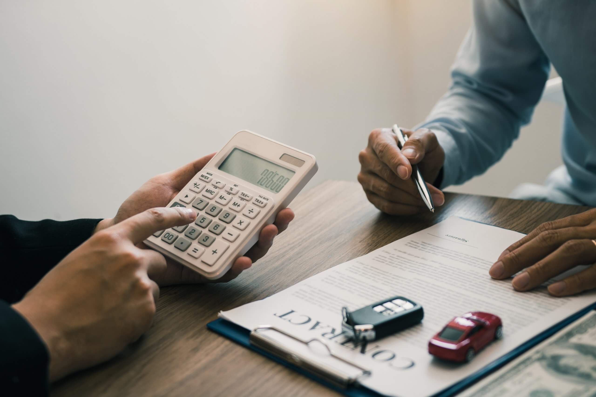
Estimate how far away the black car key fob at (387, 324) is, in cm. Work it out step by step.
Endpoints: (341, 330), (423, 314)
Real size ≈ 7.7 cm
Size in the image = √((423 - 341)² + (330 - 314)²) = 84 px
Focal length ≈ 480 px
Depth = focal length · real size / size in the image = 480 · 7.7 / 84 = 44.0 cm
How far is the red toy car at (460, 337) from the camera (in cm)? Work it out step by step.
Endpoints: (436, 357), (495, 314)
Real size ≈ 6.1 cm
Size in the image = √((495 - 436)² + (357 - 314)²) = 73 px
Depth = focal length · real size / size in the image = 480 · 6.1 / 73 = 40.1 cm
